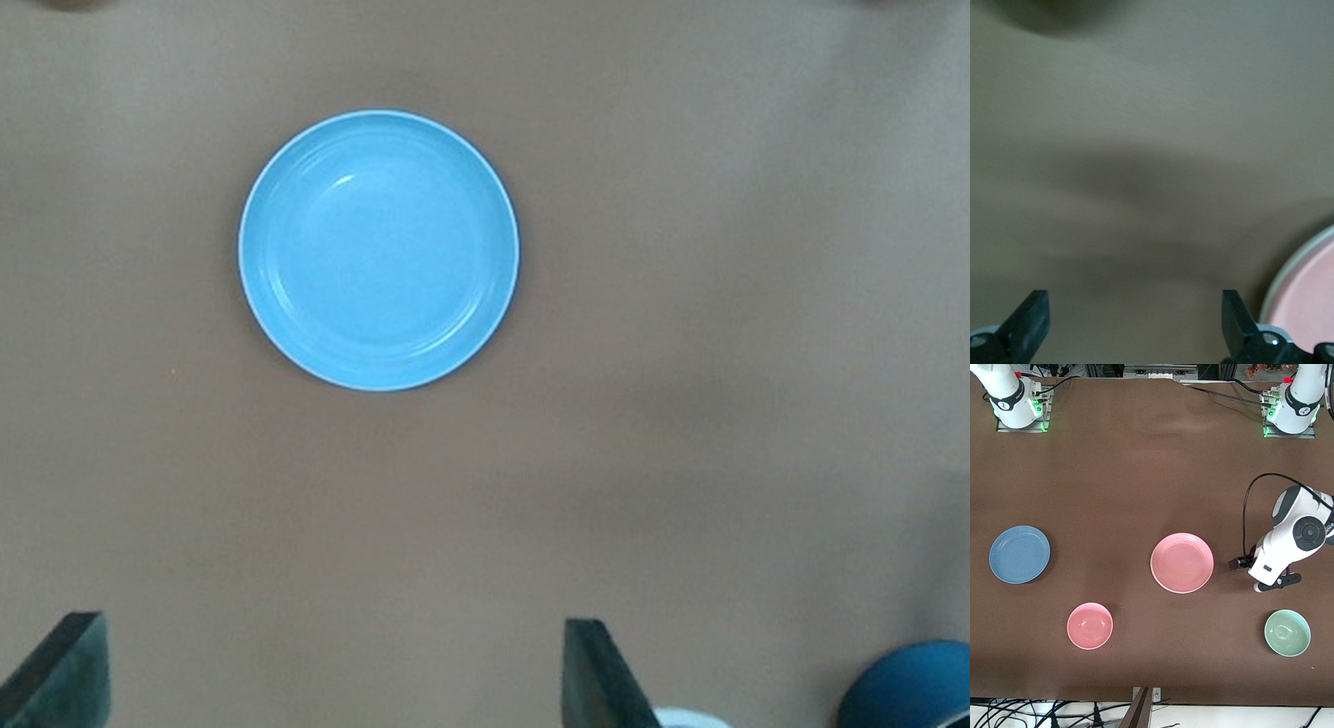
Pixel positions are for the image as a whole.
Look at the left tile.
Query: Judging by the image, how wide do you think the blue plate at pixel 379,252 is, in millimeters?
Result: 201 millimeters
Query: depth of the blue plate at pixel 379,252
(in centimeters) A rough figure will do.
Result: 57 centimeters
